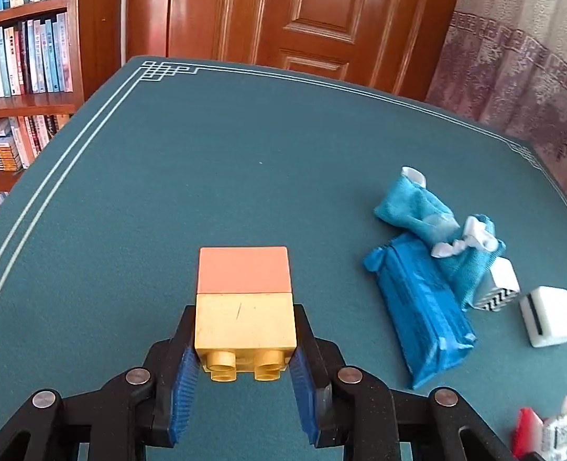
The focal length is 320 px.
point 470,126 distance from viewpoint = 48.2 cm
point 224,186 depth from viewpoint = 24.4 cm
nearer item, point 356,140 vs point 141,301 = Point 141,301
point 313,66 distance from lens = 77.1 cm
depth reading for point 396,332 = 18.8 cm
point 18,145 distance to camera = 68.0 cm
